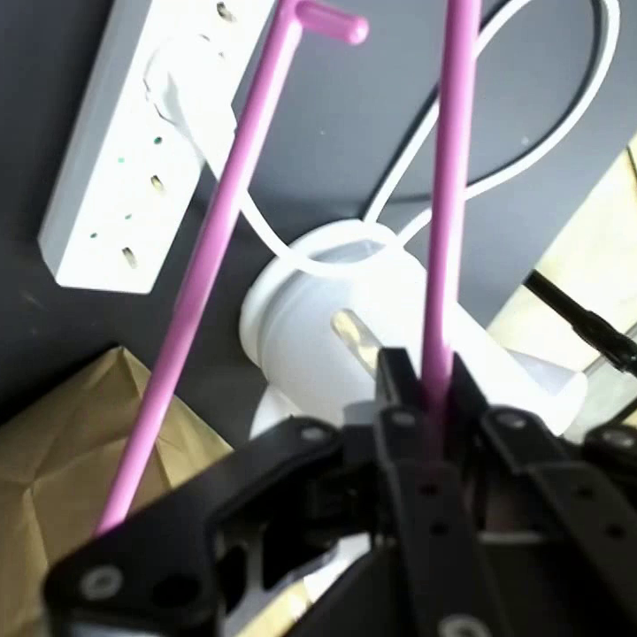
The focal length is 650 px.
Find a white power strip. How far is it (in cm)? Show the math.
Location: (134, 162)
Edge pixels: (80, 106), (199, 156)
Size in pixels = √((199 − 80)² + (156 − 106)²) = 129 px
True size ≈ 5.9 cm
Depth = focal length × true size ÷ size in pixels = 650 × 5.9 ÷ 129 = 29.7 cm
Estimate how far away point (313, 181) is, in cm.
40.5
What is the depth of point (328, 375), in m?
0.388
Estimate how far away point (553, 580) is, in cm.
8.9
